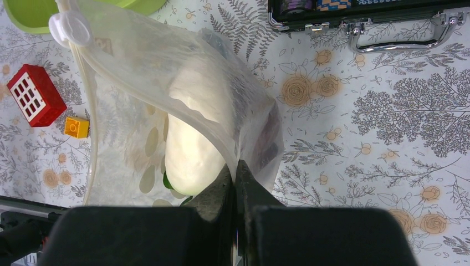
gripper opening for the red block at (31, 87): 0.07 m
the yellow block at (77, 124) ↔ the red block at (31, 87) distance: 0.11 m
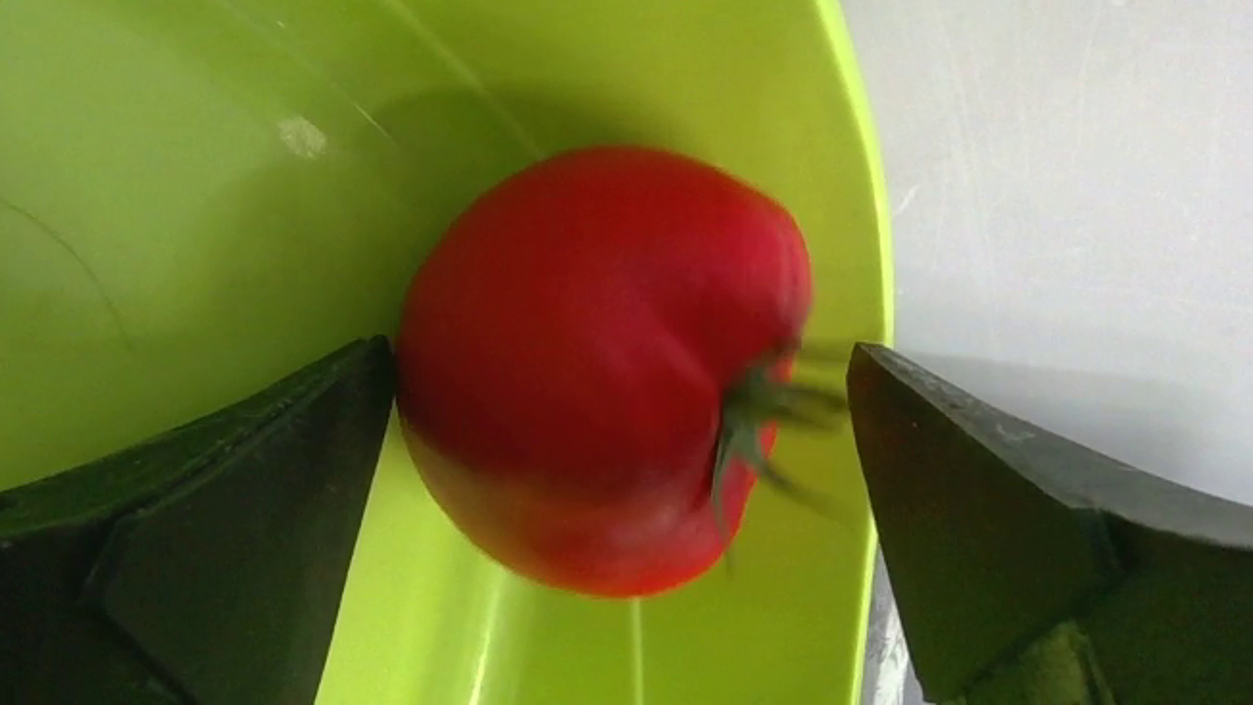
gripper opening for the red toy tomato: 0.08 m
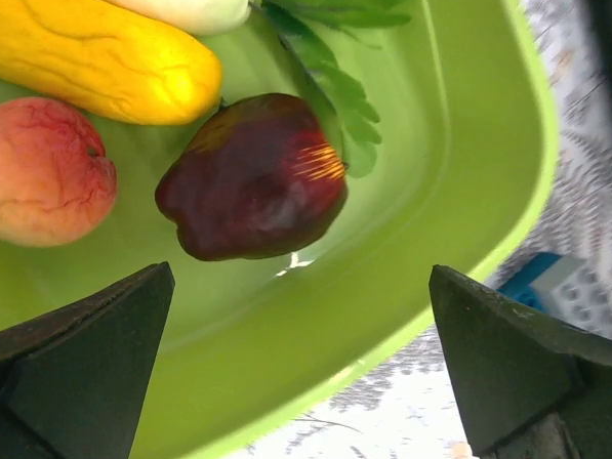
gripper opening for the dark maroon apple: 0.07 m
